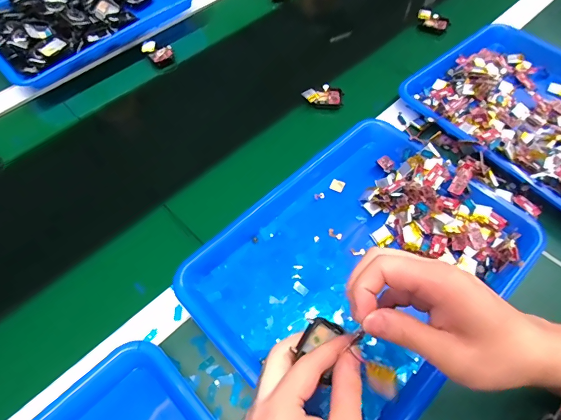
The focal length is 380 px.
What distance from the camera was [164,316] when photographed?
0.397 meters

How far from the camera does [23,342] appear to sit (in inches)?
32.11

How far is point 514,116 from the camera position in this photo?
0.505 metres

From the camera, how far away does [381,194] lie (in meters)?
0.435

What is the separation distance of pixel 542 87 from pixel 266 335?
20.14 inches

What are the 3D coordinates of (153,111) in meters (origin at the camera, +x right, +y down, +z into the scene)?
(-0.381, -0.293, 1.127)

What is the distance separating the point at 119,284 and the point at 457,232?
912mm

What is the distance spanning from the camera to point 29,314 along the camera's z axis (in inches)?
33.32

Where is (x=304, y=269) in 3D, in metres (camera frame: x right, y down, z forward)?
(0.026, 0.064, 0.406)

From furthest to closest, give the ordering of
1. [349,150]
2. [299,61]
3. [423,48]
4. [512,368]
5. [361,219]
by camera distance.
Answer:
[299,61] → [423,48] → [349,150] → [361,219] → [512,368]

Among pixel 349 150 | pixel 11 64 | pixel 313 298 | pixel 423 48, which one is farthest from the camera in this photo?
pixel 423 48

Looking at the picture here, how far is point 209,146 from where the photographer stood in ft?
4.148

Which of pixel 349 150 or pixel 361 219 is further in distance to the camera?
pixel 349 150

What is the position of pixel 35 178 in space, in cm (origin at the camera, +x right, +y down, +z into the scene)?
(-61.8, -8.0, 95.3)

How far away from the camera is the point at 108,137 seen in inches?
40.66

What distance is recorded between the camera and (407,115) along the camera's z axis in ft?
1.695

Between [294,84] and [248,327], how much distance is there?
1224 millimetres

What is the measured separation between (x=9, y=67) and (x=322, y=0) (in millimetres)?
977

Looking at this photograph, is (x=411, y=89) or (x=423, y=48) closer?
(x=411, y=89)

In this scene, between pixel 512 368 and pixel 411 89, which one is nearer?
pixel 512 368

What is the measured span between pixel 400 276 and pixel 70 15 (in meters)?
0.637

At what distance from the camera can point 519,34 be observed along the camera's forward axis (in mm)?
566

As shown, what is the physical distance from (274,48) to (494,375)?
1.304 m
